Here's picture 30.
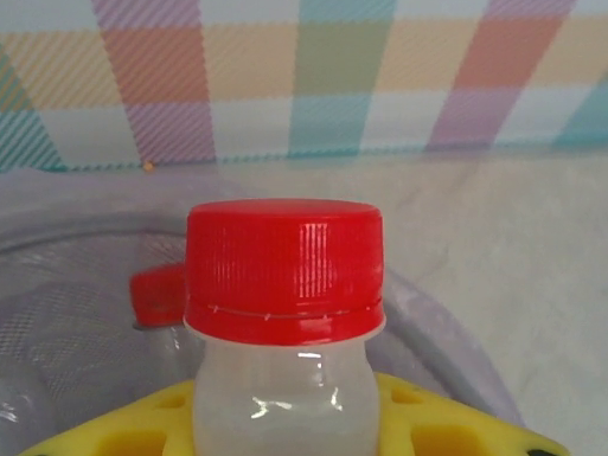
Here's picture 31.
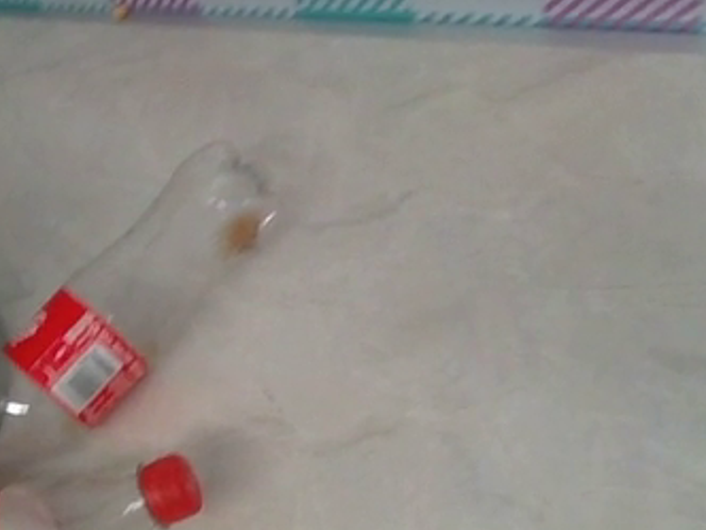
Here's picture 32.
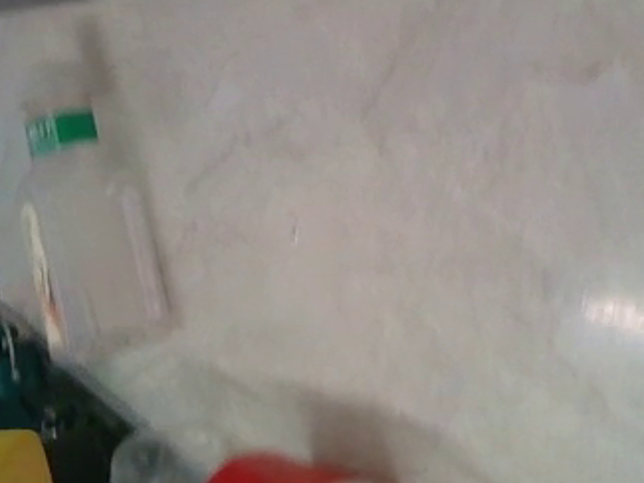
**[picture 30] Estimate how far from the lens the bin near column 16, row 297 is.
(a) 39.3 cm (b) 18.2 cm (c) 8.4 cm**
b

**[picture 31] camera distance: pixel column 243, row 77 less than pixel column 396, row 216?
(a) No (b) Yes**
a

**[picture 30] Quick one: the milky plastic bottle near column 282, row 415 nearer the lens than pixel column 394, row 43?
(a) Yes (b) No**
a

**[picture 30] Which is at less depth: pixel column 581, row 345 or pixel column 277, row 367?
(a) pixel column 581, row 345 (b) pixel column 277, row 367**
b

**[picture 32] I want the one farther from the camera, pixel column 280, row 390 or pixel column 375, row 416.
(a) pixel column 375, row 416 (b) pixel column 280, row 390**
b

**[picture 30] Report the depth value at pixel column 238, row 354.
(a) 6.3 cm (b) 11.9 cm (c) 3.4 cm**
a

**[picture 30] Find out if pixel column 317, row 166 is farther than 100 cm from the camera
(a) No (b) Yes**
a

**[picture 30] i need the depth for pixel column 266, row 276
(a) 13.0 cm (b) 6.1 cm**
b

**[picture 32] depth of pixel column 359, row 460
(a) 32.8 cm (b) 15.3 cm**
a

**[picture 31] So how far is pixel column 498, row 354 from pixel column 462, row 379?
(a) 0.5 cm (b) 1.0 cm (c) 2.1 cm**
c

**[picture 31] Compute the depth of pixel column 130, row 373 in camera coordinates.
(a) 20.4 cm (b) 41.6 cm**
b

